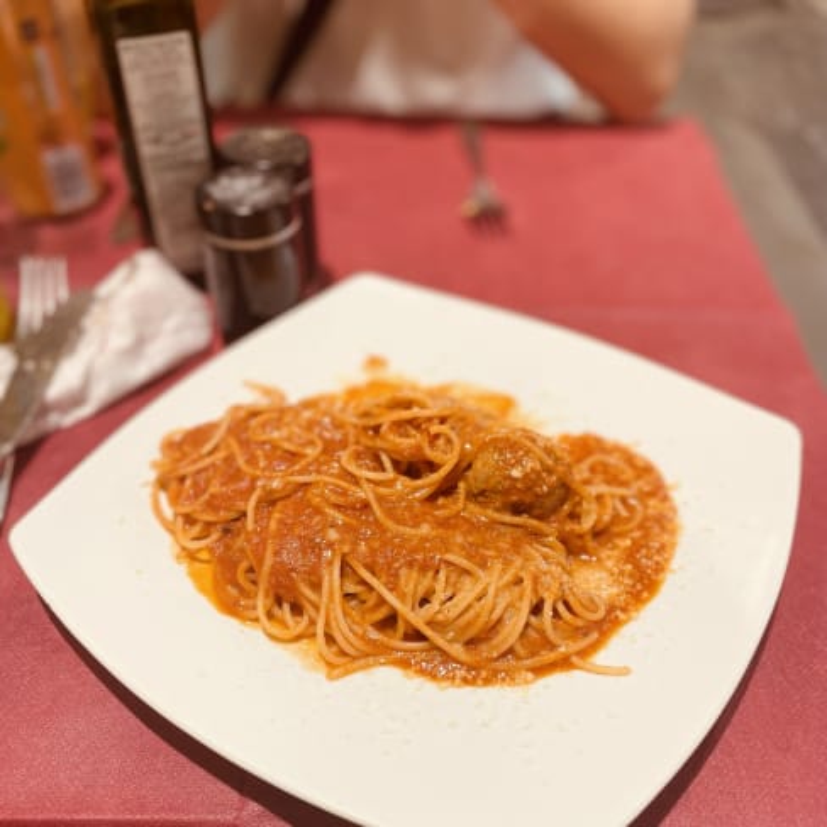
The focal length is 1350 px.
nearer of the metal lid at (x=244, y=204) and the meatball ... the meatball
the fork at (x=480, y=183) ↔ the glass pepper shaker at (x=249, y=246) distance ... 23 cm
true width of the metal lid at (x=244, y=204) ... 5 cm
the meatball real width ... 4 cm
the glass pepper shaker at (x=249, y=246) overall length ... 8 cm
the glass pepper shaker at (x=249, y=246) width (real) ... 5 cm
